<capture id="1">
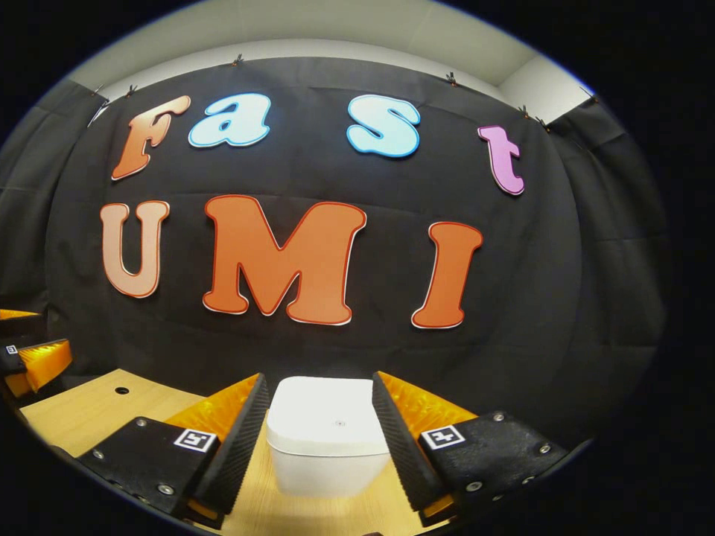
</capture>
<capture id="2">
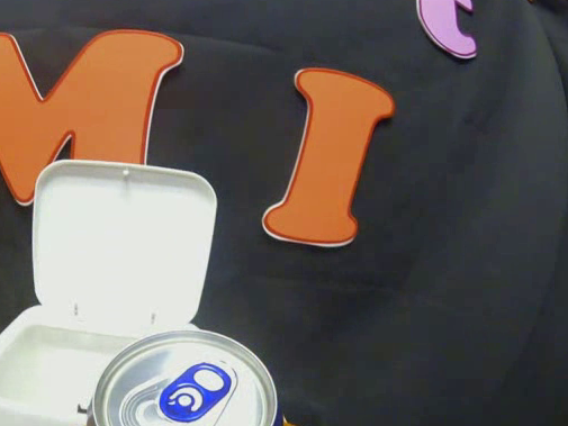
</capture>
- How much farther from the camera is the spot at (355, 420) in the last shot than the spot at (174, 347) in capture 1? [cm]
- 13.8 cm
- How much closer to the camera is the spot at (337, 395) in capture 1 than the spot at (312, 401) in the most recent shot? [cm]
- 30.5 cm
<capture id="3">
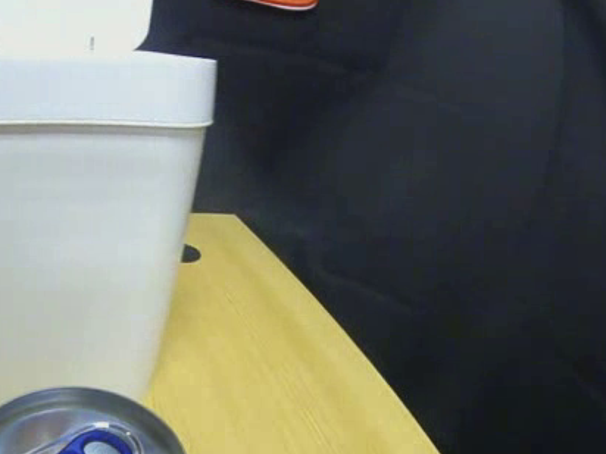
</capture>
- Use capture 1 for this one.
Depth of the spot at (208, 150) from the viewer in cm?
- About 41.9 cm
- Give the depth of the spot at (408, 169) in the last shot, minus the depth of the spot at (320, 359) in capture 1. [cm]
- 17.3 cm
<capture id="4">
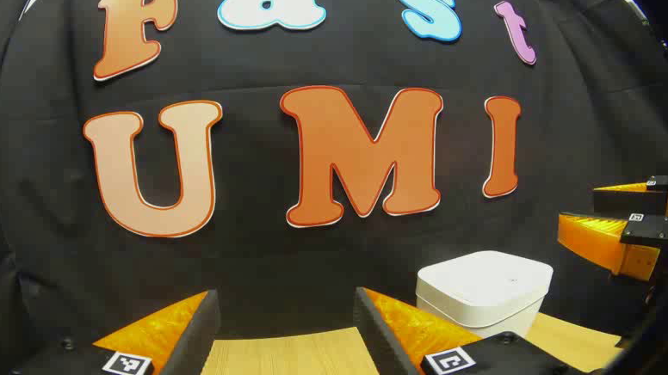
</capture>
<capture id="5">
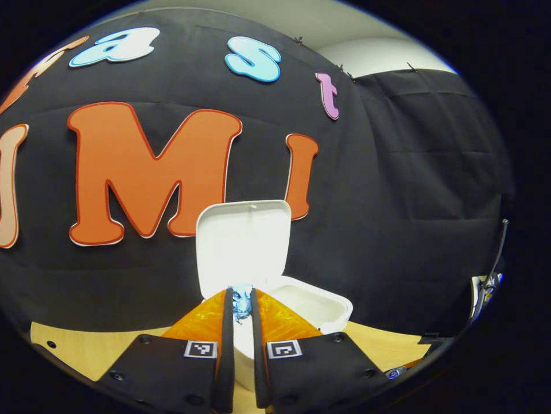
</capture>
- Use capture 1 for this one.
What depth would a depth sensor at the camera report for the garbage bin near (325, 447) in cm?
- About 20.5 cm
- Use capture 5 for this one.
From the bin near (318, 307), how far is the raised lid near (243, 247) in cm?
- About 19.9 cm
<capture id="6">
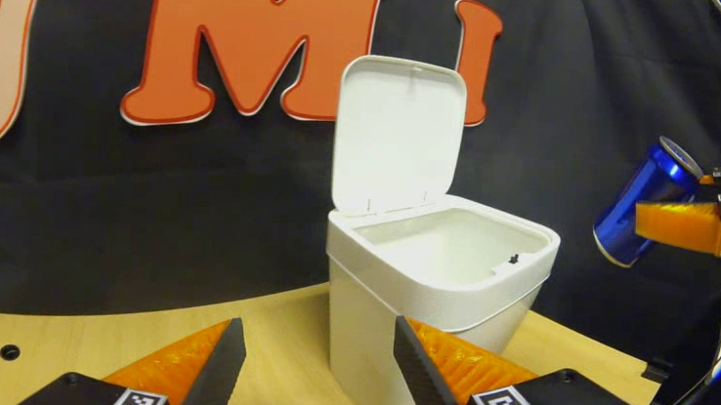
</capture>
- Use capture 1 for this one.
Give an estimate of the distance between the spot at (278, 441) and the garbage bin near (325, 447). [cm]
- About 5.7 cm
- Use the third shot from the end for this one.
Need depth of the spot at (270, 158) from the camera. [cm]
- About 45.4 cm
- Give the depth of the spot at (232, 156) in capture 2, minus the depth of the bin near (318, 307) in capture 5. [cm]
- 17.9 cm
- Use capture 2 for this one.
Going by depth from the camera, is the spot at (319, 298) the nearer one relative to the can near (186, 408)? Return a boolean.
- False
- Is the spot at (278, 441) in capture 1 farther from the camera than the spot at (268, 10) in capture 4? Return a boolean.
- False
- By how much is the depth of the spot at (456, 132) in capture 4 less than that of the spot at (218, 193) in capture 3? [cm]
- 16.2 cm
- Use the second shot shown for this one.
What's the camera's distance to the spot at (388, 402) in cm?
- About 59.0 cm
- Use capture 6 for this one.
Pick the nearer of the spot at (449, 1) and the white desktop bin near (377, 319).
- The white desktop bin near (377, 319)
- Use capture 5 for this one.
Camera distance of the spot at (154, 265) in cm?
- About 29.0 cm
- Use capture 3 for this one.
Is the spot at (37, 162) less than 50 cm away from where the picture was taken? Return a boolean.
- True
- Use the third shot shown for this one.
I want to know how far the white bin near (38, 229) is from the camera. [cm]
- About 22.2 cm
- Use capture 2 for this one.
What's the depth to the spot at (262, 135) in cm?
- About 47.9 cm
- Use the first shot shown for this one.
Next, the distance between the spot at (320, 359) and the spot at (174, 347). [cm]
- About 40.4 cm
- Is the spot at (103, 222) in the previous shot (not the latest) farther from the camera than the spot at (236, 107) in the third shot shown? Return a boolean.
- False
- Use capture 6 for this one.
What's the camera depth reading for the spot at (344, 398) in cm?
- About 35.5 cm
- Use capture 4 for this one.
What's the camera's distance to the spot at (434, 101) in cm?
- About 52.1 cm
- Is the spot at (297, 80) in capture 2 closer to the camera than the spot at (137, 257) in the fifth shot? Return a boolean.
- False
